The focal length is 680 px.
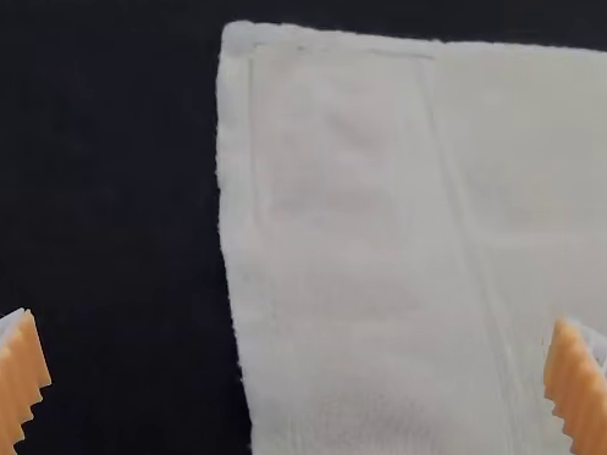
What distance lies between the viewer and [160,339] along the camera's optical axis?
202mm

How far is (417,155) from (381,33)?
0.064m

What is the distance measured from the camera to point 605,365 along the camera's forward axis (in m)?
0.108

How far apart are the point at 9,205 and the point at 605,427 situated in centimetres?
19.7

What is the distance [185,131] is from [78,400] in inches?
4.10

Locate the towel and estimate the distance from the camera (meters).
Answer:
[368, 245], 0.228 meters

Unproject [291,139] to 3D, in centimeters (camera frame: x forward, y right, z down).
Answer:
(24.4, -0.4, -3.2)

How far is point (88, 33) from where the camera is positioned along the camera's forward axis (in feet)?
0.836

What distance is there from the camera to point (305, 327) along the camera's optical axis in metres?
0.211

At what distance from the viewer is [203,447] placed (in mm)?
189

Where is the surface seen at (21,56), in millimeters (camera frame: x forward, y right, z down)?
(245, -115, -69)

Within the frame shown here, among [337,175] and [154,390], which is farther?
[337,175]

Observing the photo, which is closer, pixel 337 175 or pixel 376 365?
pixel 376 365

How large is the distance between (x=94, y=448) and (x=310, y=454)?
0.065m

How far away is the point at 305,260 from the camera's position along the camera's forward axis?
8.74 inches

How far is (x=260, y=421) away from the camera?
0.195m

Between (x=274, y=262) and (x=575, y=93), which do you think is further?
(x=575, y=93)

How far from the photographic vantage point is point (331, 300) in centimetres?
21.7
